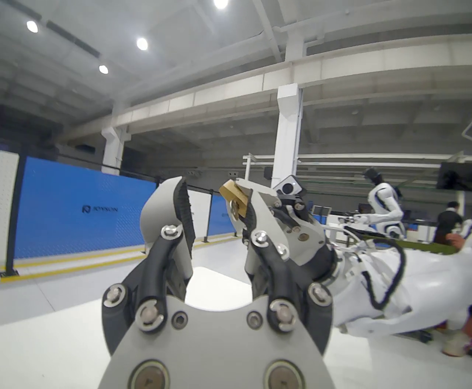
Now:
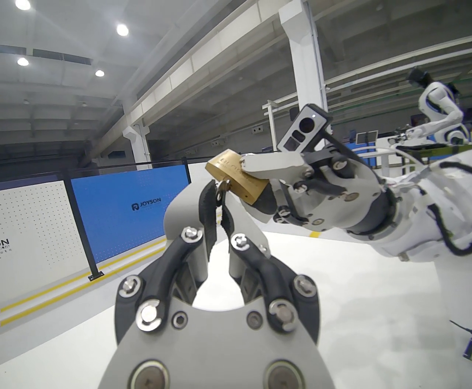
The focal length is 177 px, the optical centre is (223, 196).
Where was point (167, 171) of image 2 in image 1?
[134, 183]
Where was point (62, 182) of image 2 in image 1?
[16, 155]
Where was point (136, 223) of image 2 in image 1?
[79, 227]
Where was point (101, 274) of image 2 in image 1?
[16, 273]
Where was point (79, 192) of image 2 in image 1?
[29, 173]
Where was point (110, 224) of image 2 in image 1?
[49, 219]
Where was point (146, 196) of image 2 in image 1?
[103, 202]
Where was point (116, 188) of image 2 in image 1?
[73, 183]
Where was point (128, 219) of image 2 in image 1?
[72, 220]
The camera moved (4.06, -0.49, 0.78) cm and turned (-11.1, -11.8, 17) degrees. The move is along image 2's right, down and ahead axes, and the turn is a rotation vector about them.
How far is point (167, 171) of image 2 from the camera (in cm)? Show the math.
In image 1: (134, 183)
Lens distortion: small
Without the rotation = (134, 183) rotated by (11.1, 11.8, -17) degrees = (170, 171)
Shift in x = 170 - 167 = 3 px, too small to triangulate
Depth: about 245.4 cm
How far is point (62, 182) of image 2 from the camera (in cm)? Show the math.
In image 1: (16, 155)
Lens distortion: too large to triangulate
Depth: about 160.6 cm
